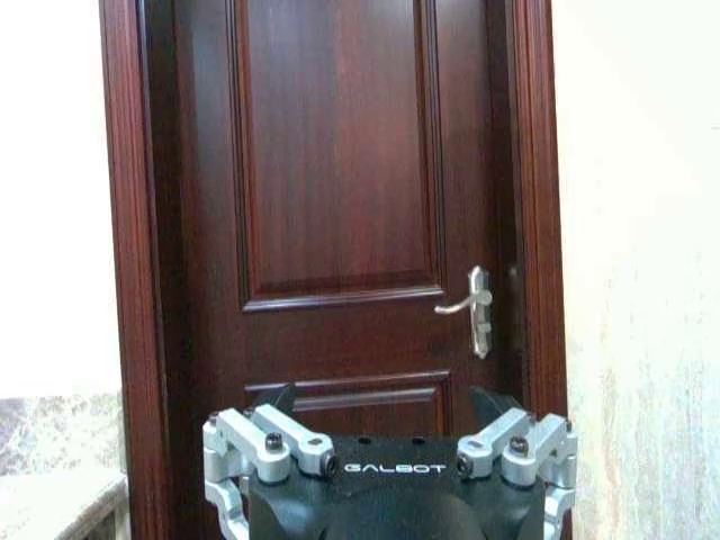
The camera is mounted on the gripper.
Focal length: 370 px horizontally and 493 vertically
Seen from the camera, the point at (29, 340) lies at a depth of 78.4 cm.
Of the point at (369, 118) and the point at (552, 302), the shallower in depth is the point at (552, 302).
The 3D distance between the point at (322, 199) and the point at (347, 365) comes to 28.8 cm.
